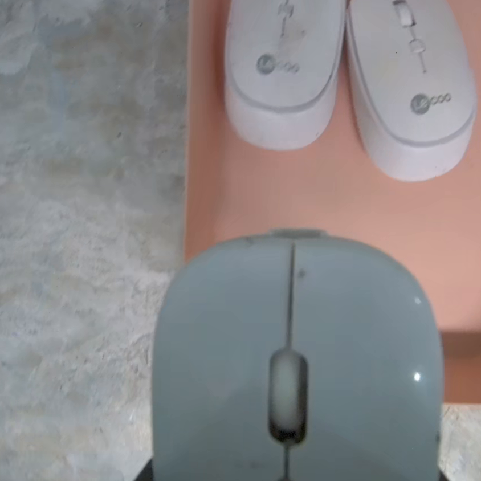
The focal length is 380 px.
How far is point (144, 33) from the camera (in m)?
0.21
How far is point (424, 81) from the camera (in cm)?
18.4
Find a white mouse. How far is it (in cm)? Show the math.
Position in the image: (284, 28)
Edge pixels: (225, 39), (340, 51)
Apparent size = √((340 - 225)² + (51 - 39)²) = 116 px
Physical size ≈ 5.7 cm
Depth = focal length × physical size / apparent size = 380 × 5.7 / 116 = 18.7 cm
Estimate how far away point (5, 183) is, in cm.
21.6
